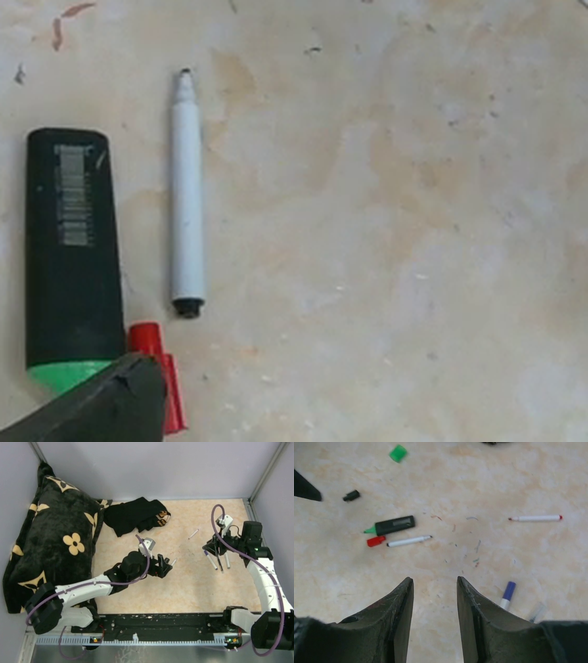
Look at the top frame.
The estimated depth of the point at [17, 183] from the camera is 0.288 m.
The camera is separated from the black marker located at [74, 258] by 0.271 m.
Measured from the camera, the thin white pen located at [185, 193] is 0.297 m away.
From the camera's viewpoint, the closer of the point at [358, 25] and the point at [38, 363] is the point at [38, 363].
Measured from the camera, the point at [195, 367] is 0.288 m away.
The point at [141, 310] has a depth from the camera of 0.288 m.
